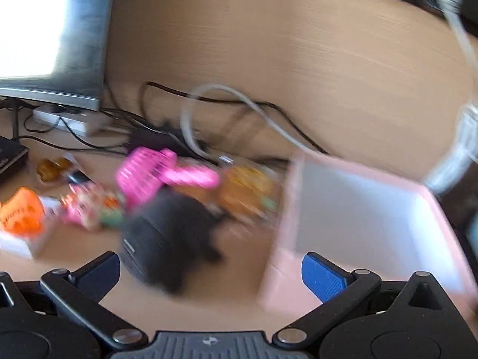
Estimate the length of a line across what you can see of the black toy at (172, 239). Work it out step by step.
Actual span ≈ 7.8 cm
Edges: (133, 275), (207, 209)
Span in the image = √((207 − 133)² + (275 − 209)²) = 99 px
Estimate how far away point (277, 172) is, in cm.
40.5
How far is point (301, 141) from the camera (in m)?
0.383
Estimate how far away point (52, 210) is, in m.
0.265
